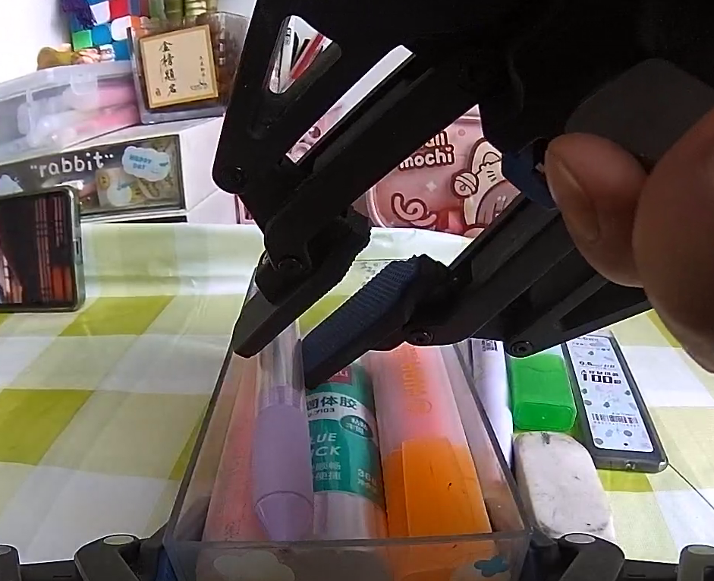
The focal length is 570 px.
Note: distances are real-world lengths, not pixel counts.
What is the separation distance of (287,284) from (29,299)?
0.255 meters

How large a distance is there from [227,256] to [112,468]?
0.166 m

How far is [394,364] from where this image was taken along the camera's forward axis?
165 millimetres

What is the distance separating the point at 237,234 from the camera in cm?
31.8

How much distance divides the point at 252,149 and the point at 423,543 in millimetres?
80

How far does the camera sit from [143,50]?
36.1 centimetres

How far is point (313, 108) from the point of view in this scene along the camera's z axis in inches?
4.04

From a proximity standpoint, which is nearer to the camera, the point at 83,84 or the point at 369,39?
the point at 369,39

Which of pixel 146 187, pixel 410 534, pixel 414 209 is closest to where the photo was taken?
pixel 410 534

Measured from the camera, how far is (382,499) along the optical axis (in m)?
0.114

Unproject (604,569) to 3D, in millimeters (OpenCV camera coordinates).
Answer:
(41, 44, 77)

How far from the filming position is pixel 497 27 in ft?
0.262

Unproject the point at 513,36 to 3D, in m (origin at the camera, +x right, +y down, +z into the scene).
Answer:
(0.023, -0.040, 0.079)

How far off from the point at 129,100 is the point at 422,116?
1.159ft

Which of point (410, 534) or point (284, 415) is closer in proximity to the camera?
point (410, 534)

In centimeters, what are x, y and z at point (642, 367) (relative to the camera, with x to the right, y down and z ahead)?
(13.2, 3.2, 23.7)

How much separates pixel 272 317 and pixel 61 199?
228 millimetres

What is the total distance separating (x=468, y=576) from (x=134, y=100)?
15.78 inches

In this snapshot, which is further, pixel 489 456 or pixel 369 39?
pixel 489 456

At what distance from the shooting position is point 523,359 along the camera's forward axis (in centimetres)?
21.7

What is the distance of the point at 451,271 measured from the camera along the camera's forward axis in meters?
0.144

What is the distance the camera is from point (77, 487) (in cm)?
16.8

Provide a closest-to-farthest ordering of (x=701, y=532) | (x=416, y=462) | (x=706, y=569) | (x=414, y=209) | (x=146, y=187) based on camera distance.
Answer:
(x=706, y=569)
(x=416, y=462)
(x=701, y=532)
(x=146, y=187)
(x=414, y=209)
